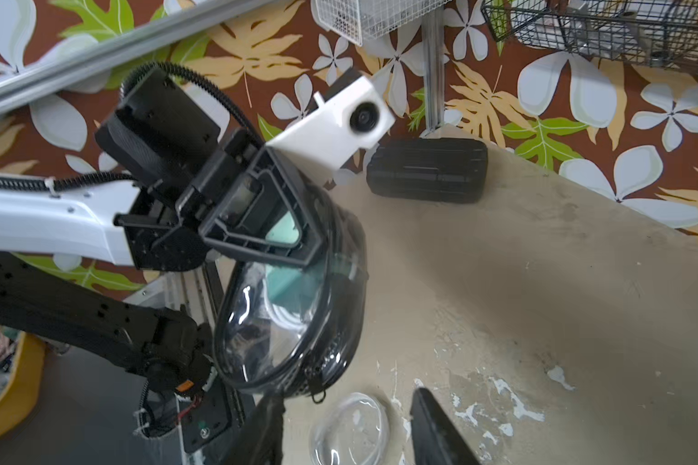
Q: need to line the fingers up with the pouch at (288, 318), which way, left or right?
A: My answer: left.
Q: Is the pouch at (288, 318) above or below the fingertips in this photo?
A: In the photo, the pouch at (288, 318) is above the fingertips.
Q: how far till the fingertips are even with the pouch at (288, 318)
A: It's 2.0 in.
